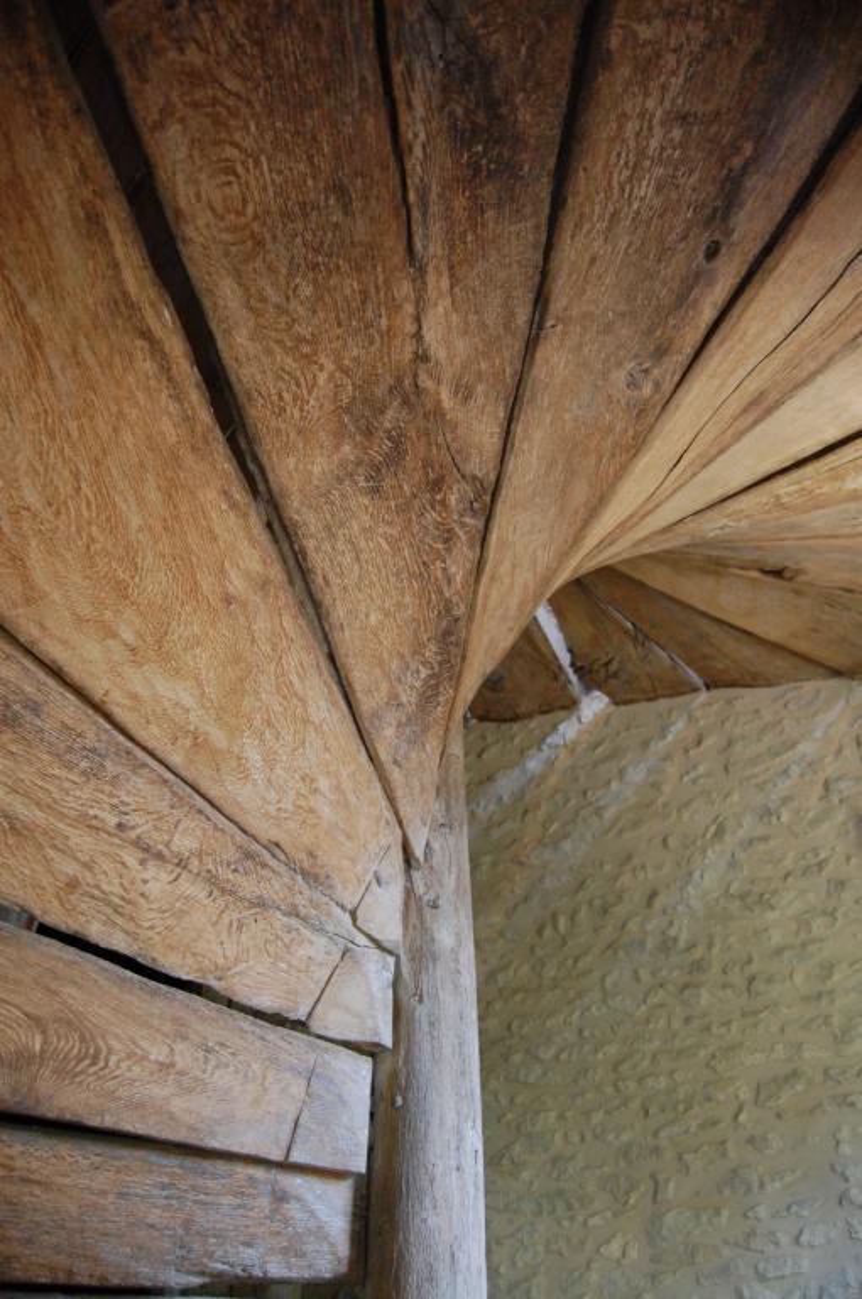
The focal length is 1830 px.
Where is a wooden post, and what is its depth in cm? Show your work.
Position in the image: (435, 1081)
Edge pixels: (420, 1294), (455, 736)
Size in the image = sqrt((455 - 420)^2 + (1294 - 736)^2) = 559 px
Real size: about 89.3 cm
Distance from the camera = focal length * real size / size in the image = 1830 * 89.3 / 559 = 292.3 cm
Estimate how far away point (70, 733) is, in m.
2.40
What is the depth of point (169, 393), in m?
2.42
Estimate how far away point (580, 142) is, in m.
2.55
